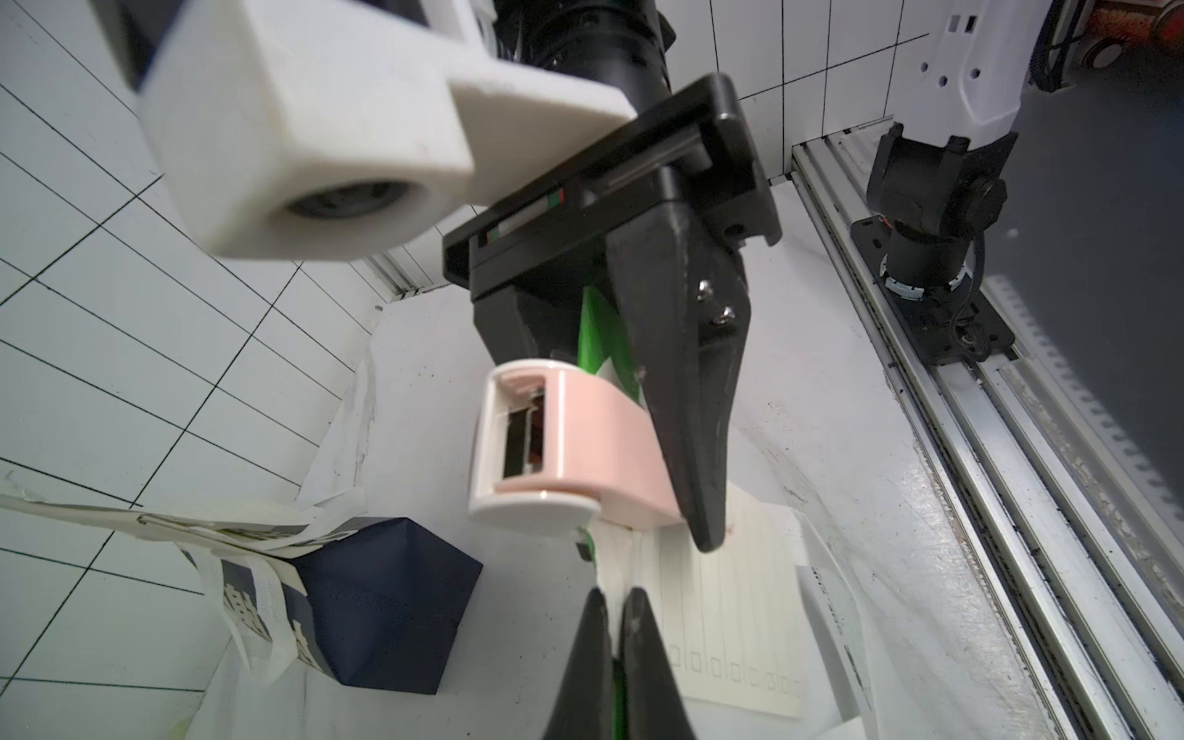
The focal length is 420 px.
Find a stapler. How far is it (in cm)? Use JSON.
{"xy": [563, 442], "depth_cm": 8.4}
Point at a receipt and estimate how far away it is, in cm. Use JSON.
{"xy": [729, 608], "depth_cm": 13.5}
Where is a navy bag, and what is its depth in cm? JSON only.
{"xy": [385, 596], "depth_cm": 29.3}
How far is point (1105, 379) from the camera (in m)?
0.318
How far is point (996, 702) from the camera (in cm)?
24.3
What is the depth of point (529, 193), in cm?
12.2
